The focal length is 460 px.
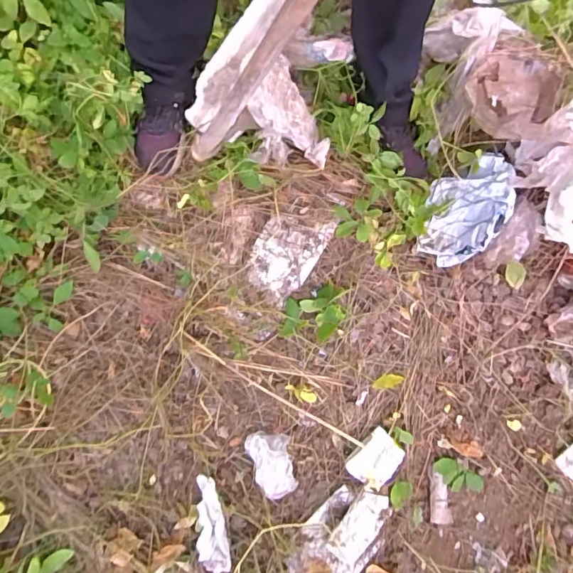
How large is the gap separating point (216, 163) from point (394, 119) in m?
0.349

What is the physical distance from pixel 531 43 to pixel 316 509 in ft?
3.001

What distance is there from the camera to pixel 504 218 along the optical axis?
78.0 cm

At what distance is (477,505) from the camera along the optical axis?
87.6cm

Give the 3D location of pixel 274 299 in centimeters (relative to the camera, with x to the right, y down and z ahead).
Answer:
(-2.4, 2.6, 90.0)

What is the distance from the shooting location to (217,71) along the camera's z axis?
80.1cm

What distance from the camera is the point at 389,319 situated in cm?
90.2

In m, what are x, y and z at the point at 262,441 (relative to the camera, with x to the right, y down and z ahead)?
(-0.044, 0.288, 0.854)

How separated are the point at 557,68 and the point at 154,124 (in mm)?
710

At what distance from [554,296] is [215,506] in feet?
2.421

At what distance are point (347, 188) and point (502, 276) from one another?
343 mm

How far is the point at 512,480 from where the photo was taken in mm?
879

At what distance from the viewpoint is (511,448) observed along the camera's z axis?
889 mm

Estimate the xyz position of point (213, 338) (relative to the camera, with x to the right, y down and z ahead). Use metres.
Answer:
(-0.139, 0.100, 0.875)

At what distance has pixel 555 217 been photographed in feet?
2.349

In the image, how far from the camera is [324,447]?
0.890 metres

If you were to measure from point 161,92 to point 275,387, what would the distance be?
0.592m

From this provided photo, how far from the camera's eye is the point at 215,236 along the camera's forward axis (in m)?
0.899
